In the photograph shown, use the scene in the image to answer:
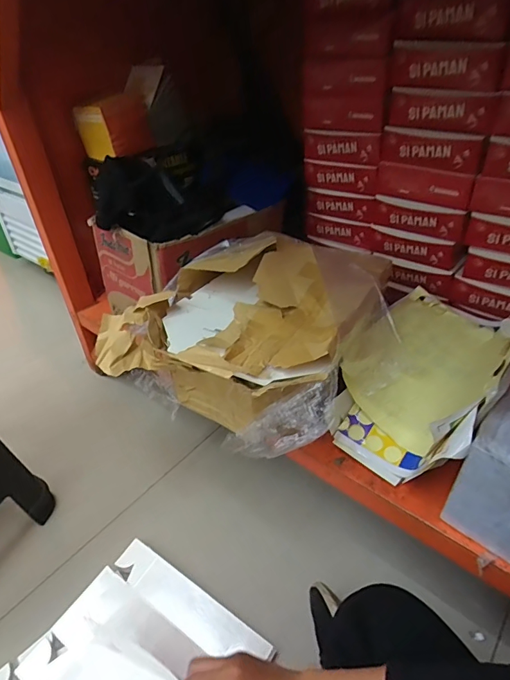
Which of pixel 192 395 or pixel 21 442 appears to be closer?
pixel 192 395

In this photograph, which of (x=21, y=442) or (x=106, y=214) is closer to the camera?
(x=106, y=214)

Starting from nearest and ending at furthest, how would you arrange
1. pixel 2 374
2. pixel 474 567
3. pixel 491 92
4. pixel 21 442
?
pixel 474 567 < pixel 491 92 < pixel 21 442 < pixel 2 374

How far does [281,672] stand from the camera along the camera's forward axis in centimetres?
42.7

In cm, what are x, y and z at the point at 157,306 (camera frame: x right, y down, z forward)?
(-16.5, -5.7, 70.6)

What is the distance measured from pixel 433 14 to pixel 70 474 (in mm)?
1019

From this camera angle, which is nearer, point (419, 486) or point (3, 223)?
point (419, 486)

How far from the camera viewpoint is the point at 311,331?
0.636 meters

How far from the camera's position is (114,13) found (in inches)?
35.47

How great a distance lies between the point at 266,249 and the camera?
76.8 centimetres

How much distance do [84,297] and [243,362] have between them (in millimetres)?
584

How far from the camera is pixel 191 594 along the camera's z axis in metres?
0.661

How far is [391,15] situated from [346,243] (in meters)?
0.420

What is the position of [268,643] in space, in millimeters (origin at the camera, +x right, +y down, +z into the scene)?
(20, 432, 598)

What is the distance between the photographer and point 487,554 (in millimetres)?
514

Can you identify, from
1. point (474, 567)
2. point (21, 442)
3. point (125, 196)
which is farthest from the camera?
point (21, 442)

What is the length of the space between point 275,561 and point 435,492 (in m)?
0.295

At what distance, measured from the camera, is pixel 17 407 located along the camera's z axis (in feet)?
3.387

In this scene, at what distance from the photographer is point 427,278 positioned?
2.832ft

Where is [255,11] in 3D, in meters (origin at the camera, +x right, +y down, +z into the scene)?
(0.001, -0.629, 0.806)

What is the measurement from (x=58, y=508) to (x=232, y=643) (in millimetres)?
421

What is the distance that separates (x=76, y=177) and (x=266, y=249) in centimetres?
54.0

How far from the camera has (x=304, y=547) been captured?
706 mm
